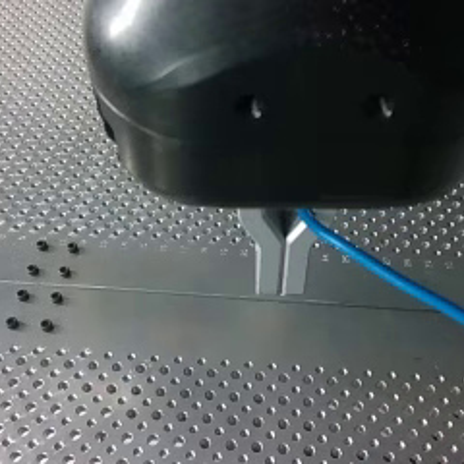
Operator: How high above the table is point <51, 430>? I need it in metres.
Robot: Measured up from the table, point <51, 430> is at 0.000 m.
